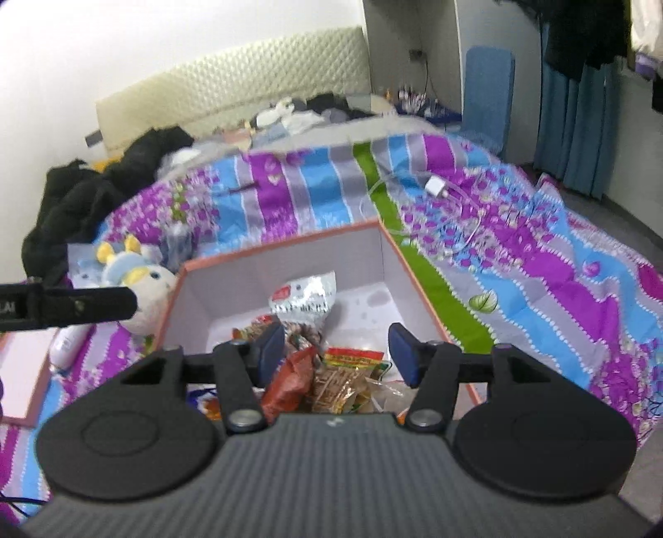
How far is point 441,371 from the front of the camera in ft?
0.25

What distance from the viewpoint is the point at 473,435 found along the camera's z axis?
1.86 inches

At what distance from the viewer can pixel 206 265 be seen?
1.412 ft

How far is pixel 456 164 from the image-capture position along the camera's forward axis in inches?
28.63

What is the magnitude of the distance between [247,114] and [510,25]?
1.79 meters

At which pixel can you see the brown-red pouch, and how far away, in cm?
[290,383], 29.8 cm

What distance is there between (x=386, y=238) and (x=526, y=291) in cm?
23.4

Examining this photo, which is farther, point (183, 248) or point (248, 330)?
point (183, 248)

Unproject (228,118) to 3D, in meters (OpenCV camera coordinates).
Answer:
(-0.680, -0.870, 1.710)

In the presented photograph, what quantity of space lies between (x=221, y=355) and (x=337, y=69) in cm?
199.9

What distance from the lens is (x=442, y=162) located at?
72.9 cm

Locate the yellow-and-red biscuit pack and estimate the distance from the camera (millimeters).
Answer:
(348, 381), 301 millimeters

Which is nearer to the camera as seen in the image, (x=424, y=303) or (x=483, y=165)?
(x=424, y=303)

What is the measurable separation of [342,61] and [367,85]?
0.23m

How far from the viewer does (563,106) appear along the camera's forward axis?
148.0 centimetres

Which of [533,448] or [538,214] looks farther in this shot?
[538,214]

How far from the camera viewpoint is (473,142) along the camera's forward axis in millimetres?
1433

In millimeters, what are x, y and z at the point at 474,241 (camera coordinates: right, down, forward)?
(255, -28, 529)

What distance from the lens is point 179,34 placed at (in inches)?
53.97
